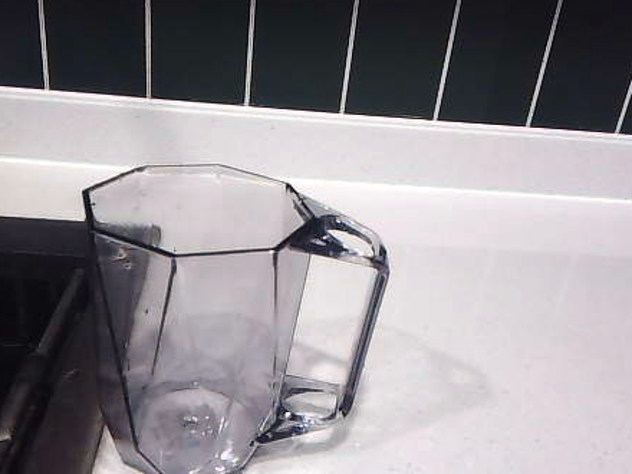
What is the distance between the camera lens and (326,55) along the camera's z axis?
51.3 cm

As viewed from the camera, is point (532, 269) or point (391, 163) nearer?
point (532, 269)

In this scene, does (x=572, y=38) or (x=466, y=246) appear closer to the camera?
(x=466, y=246)

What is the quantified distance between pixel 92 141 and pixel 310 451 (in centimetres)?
34.1

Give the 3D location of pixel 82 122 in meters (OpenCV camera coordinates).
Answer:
(-0.181, -0.089, 0.501)

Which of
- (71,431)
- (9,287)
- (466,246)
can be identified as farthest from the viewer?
(466,246)

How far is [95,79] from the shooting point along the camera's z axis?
0.501 meters

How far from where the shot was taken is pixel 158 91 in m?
0.510

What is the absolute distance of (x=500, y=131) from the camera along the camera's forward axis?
0.547 meters

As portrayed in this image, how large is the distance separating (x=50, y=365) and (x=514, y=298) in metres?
0.268

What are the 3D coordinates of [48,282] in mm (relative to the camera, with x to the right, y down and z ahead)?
(-159, 27, 379)

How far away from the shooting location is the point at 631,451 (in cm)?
29.0

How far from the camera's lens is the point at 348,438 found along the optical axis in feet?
0.898

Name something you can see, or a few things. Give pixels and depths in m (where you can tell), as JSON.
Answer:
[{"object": "mug", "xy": [219, 321]}, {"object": "white table", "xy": [527, 387], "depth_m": 0.324}]

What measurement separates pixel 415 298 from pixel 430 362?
6.5cm

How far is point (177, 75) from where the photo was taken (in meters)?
0.506

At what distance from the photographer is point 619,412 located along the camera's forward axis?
314 millimetres

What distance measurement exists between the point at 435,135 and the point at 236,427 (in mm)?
349
